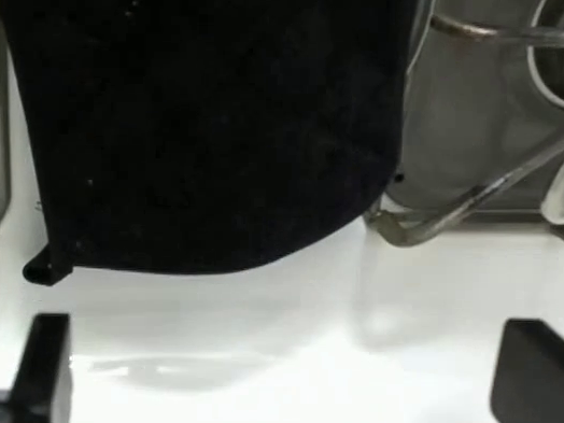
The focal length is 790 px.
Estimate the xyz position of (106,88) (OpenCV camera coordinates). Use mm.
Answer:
(-68, -48, 302)

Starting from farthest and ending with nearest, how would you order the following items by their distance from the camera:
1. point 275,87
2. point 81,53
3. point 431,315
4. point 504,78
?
point 431,315, point 504,78, point 275,87, point 81,53

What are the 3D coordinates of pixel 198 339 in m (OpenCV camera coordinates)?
(-0.044, 0.068, 0.419)

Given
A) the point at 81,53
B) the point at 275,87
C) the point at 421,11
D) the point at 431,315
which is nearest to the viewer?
the point at 81,53

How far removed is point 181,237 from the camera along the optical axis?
336 millimetres

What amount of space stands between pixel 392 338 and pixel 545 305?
0.087 meters

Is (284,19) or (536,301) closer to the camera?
(284,19)

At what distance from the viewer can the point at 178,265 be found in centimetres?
34.2

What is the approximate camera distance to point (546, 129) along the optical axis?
42.4cm

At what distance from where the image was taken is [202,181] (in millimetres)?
328

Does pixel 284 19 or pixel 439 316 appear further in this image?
pixel 439 316

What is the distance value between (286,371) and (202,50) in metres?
0.205

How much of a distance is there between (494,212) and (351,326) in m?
0.093

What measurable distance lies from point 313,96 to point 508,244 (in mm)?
163

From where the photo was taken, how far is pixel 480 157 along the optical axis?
0.419 meters

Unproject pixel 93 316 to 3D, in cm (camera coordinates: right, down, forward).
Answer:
(-9.6, 5.4, 39.3)

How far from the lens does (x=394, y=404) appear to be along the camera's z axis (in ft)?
1.549

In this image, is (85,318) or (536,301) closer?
(85,318)

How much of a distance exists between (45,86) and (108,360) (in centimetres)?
17.1

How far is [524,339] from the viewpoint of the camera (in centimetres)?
15.9

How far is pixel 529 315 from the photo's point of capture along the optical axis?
0.471 meters

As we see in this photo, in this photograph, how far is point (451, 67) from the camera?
0.384m

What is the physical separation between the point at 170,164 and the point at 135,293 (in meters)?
0.099
